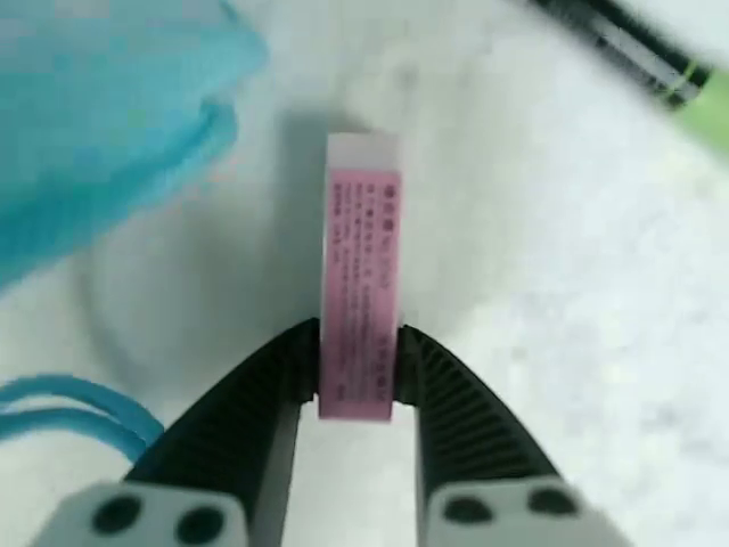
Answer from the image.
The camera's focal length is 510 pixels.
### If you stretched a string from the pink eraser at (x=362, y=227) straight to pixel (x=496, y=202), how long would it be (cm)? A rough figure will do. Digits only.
3

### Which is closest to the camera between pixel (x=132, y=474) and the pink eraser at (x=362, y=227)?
pixel (x=132, y=474)

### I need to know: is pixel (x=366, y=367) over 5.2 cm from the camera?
Yep

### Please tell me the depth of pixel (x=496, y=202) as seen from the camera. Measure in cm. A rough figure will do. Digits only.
12

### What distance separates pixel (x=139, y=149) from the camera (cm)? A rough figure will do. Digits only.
11

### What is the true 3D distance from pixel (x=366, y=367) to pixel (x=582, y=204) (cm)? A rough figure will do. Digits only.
6

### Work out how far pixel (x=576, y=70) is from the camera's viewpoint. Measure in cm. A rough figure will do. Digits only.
11

